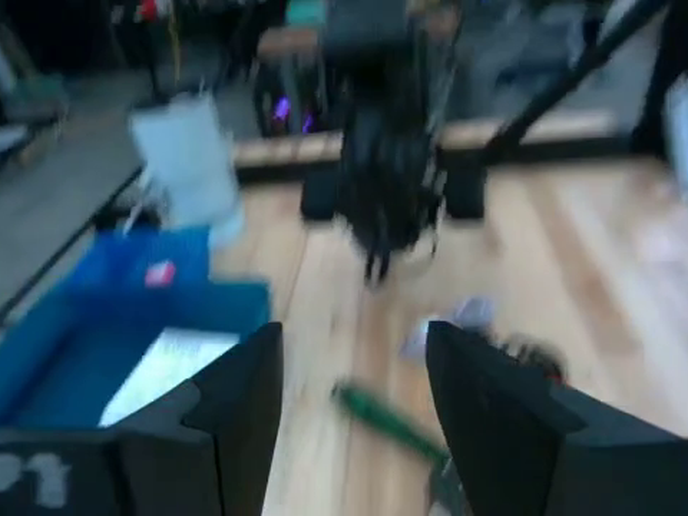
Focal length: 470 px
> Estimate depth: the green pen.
It's roughly 14.4 in from the lens.
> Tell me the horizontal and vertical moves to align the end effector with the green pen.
About 2.0 in right and 7.4 in down.
